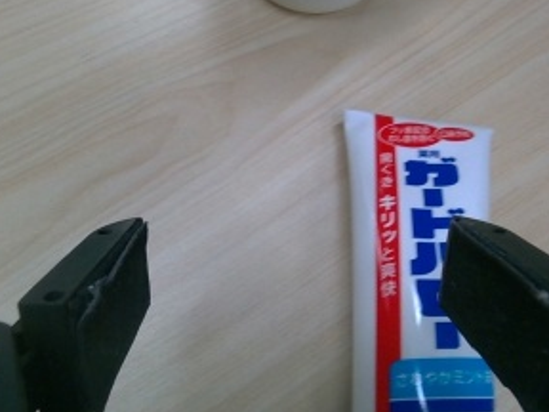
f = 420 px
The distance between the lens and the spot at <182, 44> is 0.190 m.
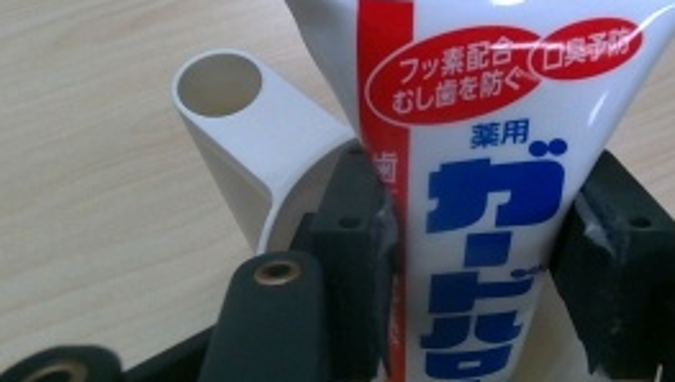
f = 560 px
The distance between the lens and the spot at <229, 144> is 0.129 m.
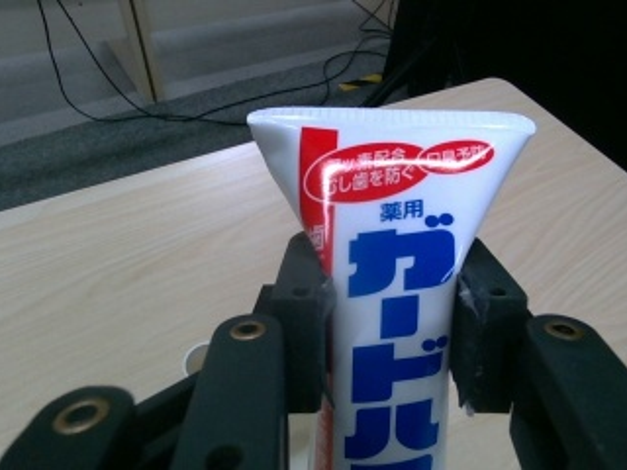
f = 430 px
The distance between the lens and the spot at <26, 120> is 1.407 m.
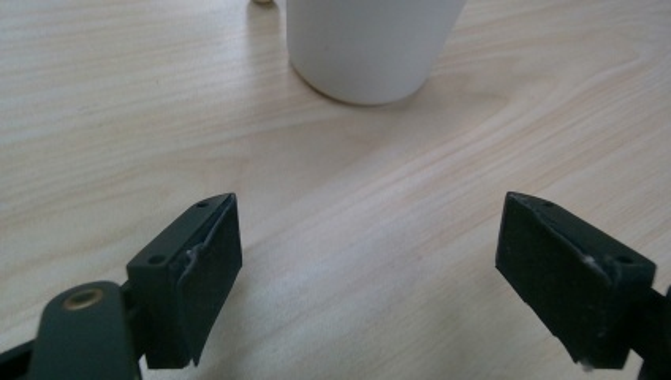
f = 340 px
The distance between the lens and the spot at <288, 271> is 0.116 m.
